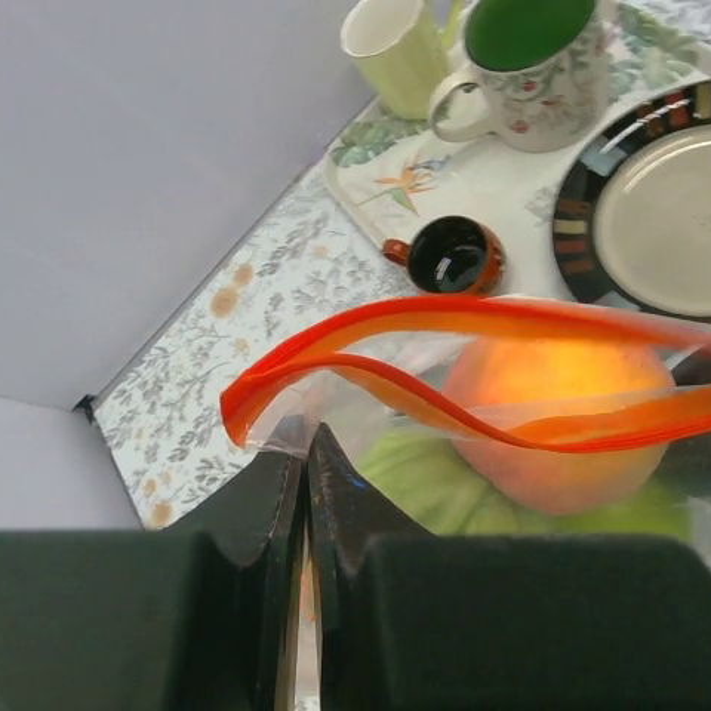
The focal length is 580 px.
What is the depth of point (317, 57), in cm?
61.9
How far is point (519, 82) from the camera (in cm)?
45.2
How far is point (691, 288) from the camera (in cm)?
43.1
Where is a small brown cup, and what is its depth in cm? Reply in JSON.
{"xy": [456, 255], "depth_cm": 52.4}
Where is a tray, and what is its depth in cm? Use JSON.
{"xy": [393, 177], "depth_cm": 61.4}
